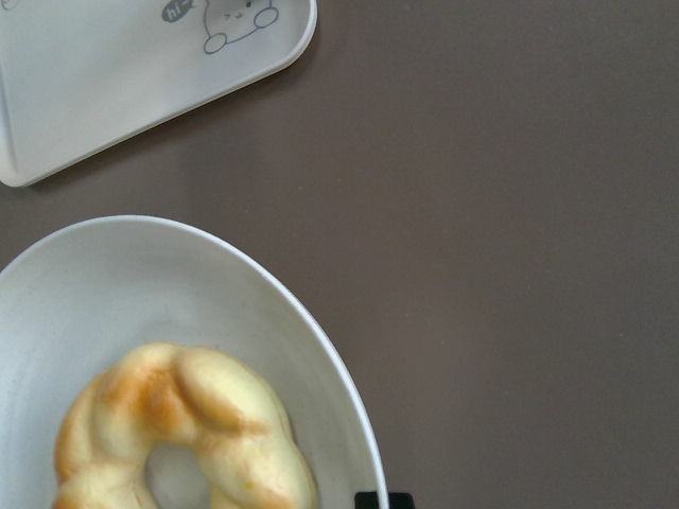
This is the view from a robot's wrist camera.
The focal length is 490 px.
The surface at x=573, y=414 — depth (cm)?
24.5 cm
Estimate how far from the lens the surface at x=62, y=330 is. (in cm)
19.8 cm
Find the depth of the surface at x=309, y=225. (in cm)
30.2 cm
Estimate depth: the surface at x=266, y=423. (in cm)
16.6 cm
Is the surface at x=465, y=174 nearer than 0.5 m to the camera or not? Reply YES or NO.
YES
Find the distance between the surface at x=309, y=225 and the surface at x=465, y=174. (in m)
0.097 m
